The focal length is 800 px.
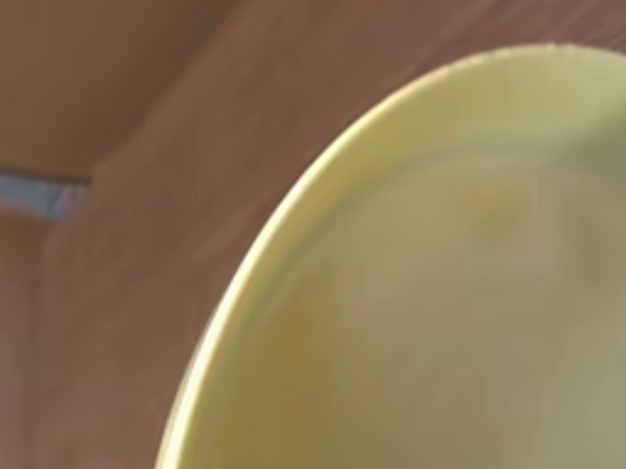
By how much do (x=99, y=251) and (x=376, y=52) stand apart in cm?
37.0

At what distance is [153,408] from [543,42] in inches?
14.20

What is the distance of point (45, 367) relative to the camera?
30.81 inches

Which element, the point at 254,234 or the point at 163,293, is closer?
the point at 254,234

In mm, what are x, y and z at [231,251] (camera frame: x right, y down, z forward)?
(-55, 12, 532)

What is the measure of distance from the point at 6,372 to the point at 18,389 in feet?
0.072

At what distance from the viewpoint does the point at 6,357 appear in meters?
0.776

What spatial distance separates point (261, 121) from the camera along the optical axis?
21.20 inches

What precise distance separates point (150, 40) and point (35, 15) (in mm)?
93

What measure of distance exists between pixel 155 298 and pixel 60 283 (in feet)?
0.738

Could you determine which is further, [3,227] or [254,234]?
[3,227]

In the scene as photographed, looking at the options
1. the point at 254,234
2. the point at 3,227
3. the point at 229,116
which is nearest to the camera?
the point at 254,234

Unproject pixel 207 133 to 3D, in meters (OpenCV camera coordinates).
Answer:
(-0.080, -0.074, 0.597)

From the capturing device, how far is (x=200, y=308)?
0.549 metres

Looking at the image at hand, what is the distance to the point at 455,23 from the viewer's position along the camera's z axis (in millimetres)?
412

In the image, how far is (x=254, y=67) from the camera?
1.836ft

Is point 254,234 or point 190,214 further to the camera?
point 190,214

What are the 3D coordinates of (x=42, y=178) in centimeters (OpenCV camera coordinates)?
(-28.7, -6.2, 82.3)

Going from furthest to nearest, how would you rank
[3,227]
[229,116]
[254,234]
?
[3,227]
[229,116]
[254,234]

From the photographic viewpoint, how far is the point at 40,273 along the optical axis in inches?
33.14

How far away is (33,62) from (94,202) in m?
0.159

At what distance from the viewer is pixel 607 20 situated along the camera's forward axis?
0.345 metres

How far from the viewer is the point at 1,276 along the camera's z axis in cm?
81.0
